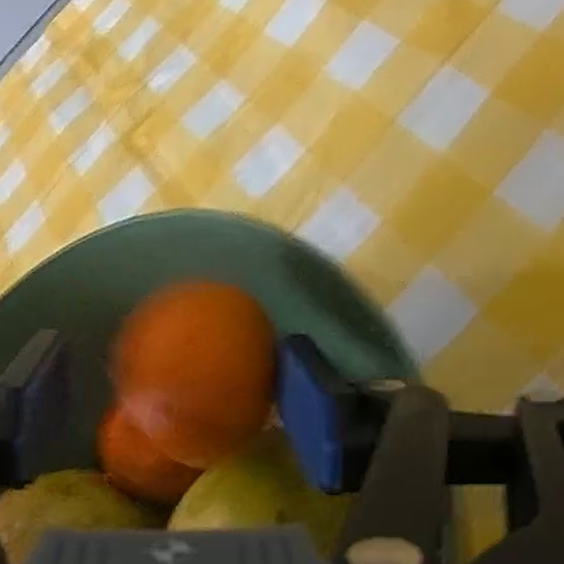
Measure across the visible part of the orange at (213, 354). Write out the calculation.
Actual size ≈ 3.1 cm
Edge pixels: (133, 422), (264, 312)
Apparent size = sqrt((264 - 133)^2 + (422 - 312)^2) = 171 px
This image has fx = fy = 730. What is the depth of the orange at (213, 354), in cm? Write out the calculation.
Depth = focal length * actual size / apparent size = 730 * 3.1 / 171 = 13.2 cm
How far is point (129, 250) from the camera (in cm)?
22.1
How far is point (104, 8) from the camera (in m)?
0.51
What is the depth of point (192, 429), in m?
0.12
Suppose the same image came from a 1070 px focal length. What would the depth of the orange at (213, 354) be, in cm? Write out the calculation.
Depth = focal length * actual size / apparent size = 1070 * 3.1 / 171 = 19.4 cm
